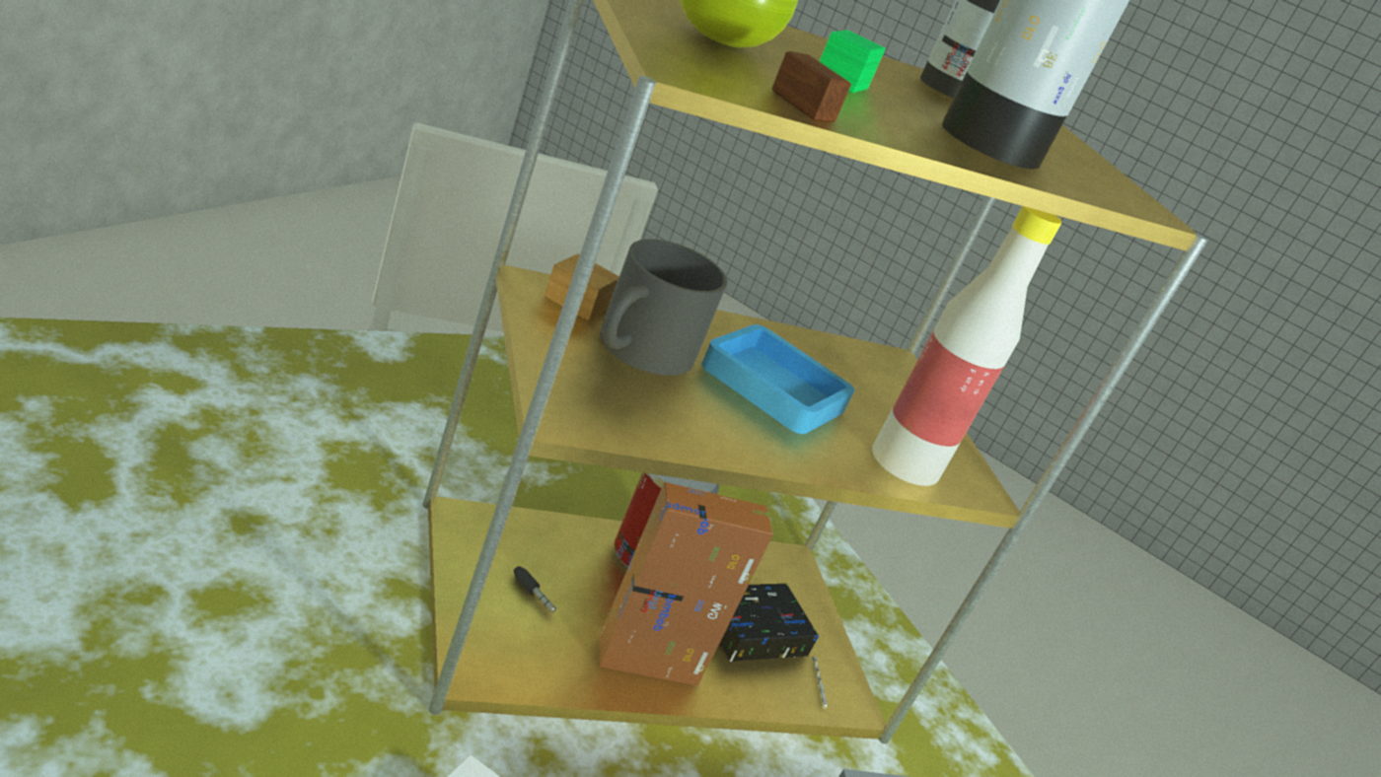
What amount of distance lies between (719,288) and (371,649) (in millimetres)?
412

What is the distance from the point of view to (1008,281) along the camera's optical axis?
832 millimetres

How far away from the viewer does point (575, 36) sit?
3.814 m

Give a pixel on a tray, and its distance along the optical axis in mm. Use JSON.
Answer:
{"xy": [777, 378], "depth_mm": 972}

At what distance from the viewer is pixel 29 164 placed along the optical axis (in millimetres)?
2579

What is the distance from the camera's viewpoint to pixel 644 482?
1.077m

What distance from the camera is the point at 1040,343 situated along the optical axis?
3298 millimetres

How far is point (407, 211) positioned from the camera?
6.186 feet

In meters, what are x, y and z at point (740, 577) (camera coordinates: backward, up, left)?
(-0.947, -0.157, -0.041)

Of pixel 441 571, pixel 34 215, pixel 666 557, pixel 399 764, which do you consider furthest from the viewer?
pixel 34 215

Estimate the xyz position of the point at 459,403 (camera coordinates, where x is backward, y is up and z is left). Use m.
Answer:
(-1.044, -0.014, 0.212)

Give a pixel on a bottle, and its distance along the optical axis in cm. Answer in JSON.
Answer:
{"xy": [963, 357], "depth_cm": 85.1}

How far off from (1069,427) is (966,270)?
1.799ft

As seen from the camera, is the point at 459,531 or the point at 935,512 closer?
the point at 935,512

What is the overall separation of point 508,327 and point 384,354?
45.6 centimetres

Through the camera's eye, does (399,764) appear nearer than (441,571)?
Yes

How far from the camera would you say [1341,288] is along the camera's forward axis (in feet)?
9.405

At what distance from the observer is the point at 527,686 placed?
3.096 ft

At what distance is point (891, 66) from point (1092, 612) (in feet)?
7.713
